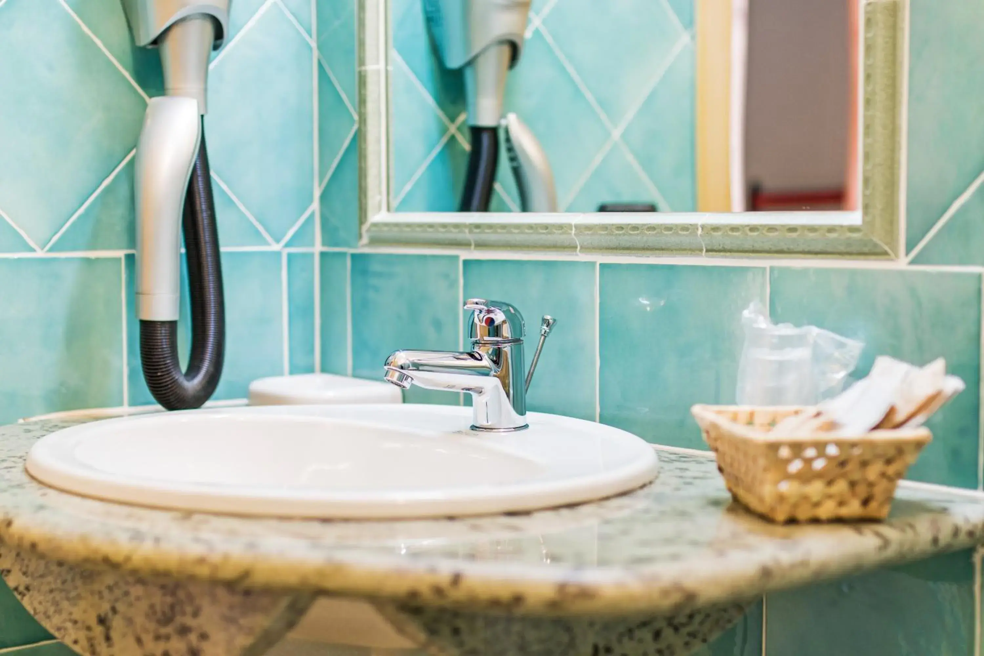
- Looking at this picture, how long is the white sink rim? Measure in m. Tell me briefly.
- Best guess, 0.5 m.
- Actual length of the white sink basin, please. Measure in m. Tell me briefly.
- Best guess, 0.6 m.
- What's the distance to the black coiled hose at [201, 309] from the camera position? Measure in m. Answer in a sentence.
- I'd estimate 1.8 m.
